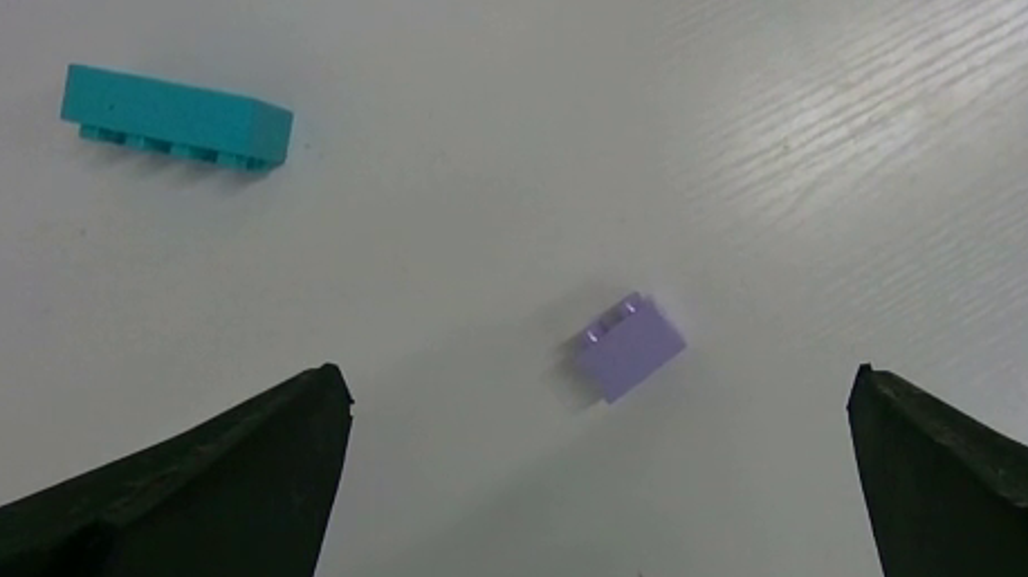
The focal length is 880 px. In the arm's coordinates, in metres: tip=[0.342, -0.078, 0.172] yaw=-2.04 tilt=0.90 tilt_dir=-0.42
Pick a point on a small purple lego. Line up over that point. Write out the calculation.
Small purple lego: at (629, 342)
Where the gripper would land: (639, 350)
Gap right in the image ≈ -0.004 m
Gap up in the image ≈ 0.003 m
Image right, in the arm's axes = (cos(yaw), sin(yaw)) = (cos(-2.04), sin(-2.04)) = (-0.452, -0.892)
Image up, in the arm's axes = (-sin(yaw), cos(yaw)) = (0.892, -0.452)
Move = gap right * image right + gap up * image up = -0.004 * (-0.452, -0.892) + 0.003 * (0.892, -0.452) = (0.004, 0.002) m
Goal = tip + move = (0.342, -0.078) + (0.004, 0.002) = (0.346, -0.076) m
Length of the move = sqrt(0.004^2 + 0.002^2) = 0.004 m
Lined up before the move (within 0.02 m)? 0.004 < 0.02, so yes
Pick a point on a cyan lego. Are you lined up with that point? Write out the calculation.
Cyan lego: at (124, 111)
Where the gripper would land: (639, 350)
Gap right in the image ≈ -0.168 m
Gap up in the image ≈ 0.081 m
Image right, in the arm's axes = (cos(yaw), sin(yaw)) = (cos(-2.04), sin(-2.04)) = (-0.452, -0.892)
Image up, in the arm's axes = (-sin(yaw), cos(yaw)) = (0.892, -0.452)
Move = gap right * image right + gap up * image up = -0.168 * (-0.452, -0.892) + 0.081 * (0.892, -0.452) = (0.148, 0.113) m
Goal = tip + move = (0.342, -0.078) + (0.148, 0.113) = (0.490, 0.035) m
Length of the move = sqrt(0.148^2 + 0.113^2) = 0.186 m
Lined up (within 0.02 m)? 0.186 >= 0.02, so no
